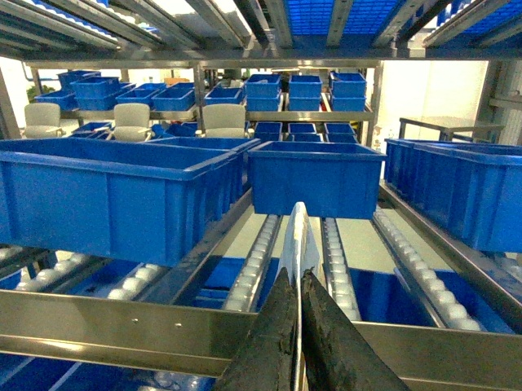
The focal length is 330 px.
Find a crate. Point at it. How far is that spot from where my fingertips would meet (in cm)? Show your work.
Where the fingertips would meet: pixel (296, 275), depth ≈ 10.1 cm
Crate: pixel (283, 163), depth ≈ 82.1 cm
Forward = object depth − fingertip depth = 82.1 − 10.1 = 72.0 cm
Right of the fingertips ≈ 3.1 cm
Down from the fingertips ≈ -11.9 cm
Distance = √(forward² + right² + down²) = √(72.0² + 3.1² + (-11.9)²) = 73.0 cm
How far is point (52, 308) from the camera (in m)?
0.429
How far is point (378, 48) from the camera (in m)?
1.042
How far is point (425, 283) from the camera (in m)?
0.535
